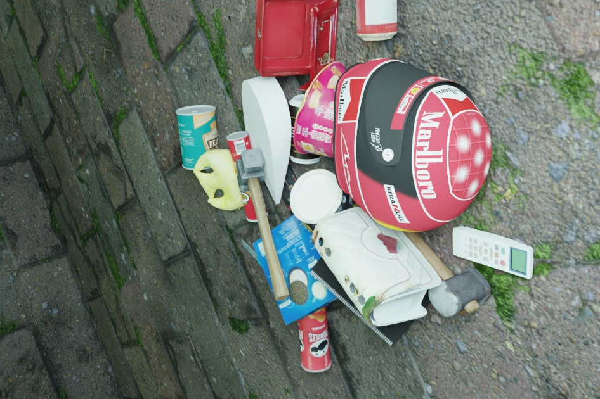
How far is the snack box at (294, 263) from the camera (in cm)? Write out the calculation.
Endpoints: (275, 227), (312, 312)
True span ≈ 19.5 cm
Span in pixels = √((312 − 275)² + (312 − 227)²) = 93 px
Focal length ≈ 580 px
Depth = focal length × true span / span in pixels = 580 × 19.5 / 93 = 121.6 cm
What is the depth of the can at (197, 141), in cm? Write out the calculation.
Endpoints: (184, 106), (192, 170)
True span ≈ 16.3 cm
Span in pixels = √((192 − 184)² + (170 − 106)²) = 64 px
Depth = focal length × true span / span in pixels = 580 × 16.3 / 64 = 147.7 cm
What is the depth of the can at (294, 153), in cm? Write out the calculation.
Endpoints: (292, 97), (310, 164)
True span ≈ 14.0 cm
Span in pixels = √((310 − 292)² + (164 − 97)²) = 69 px
Depth = focal length × true span / span in pixels = 580 × 14.0 / 69 = 117.7 cm
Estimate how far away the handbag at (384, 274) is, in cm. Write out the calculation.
Endpoints: (339, 212), (415, 319)
True span ≈ 21.8 cm
Span in pixels = √((415 − 339)² + (319 − 212)²) = 131 px
Depth = focal length × true span / span in pixels = 580 × 21.8 / 131 = 96.5 cm
